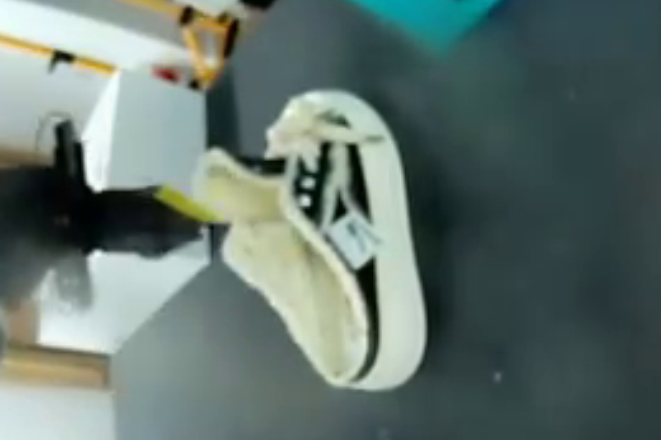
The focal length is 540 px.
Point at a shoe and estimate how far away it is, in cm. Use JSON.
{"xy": [321, 245], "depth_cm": 34.4}
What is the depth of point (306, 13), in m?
0.566
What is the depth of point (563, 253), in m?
0.282
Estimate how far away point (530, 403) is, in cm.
28.5
